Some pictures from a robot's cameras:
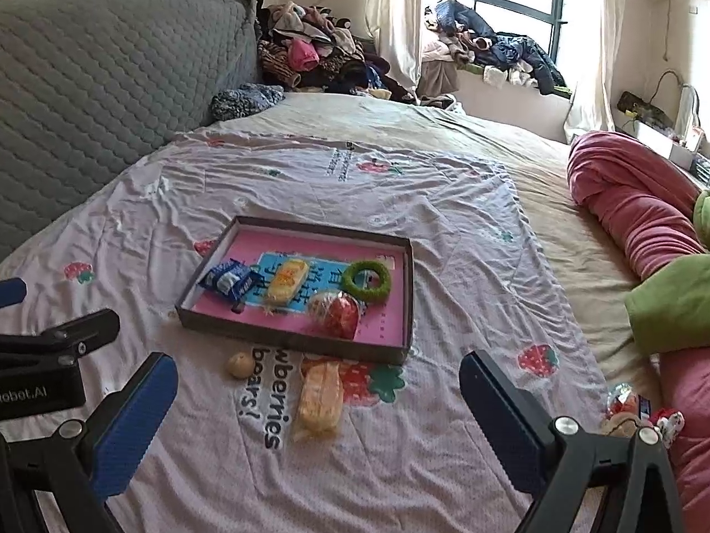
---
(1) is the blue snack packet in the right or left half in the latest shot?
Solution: Left
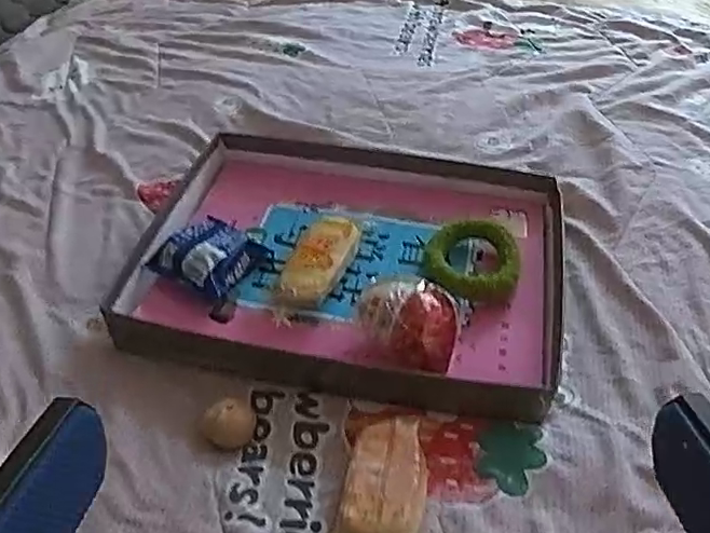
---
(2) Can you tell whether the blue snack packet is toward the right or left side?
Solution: Left
